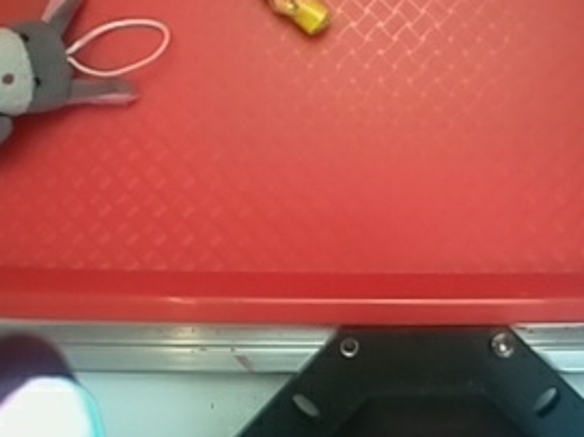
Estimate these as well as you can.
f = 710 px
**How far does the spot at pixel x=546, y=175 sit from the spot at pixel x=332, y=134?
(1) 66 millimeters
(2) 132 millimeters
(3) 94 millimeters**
(3)

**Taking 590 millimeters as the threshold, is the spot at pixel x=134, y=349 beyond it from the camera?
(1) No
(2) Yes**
(1)

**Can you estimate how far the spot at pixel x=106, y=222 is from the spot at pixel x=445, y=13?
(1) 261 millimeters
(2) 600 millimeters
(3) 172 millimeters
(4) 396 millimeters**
(3)

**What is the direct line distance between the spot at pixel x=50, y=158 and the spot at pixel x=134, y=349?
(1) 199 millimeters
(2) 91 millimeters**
(2)

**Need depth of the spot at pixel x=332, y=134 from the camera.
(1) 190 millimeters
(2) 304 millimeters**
(2)

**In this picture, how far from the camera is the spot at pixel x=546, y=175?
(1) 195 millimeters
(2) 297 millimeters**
(2)

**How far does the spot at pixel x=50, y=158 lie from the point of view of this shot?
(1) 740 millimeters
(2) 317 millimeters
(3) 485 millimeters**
(2)

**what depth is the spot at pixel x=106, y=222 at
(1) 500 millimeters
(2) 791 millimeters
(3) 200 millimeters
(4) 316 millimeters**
(4)

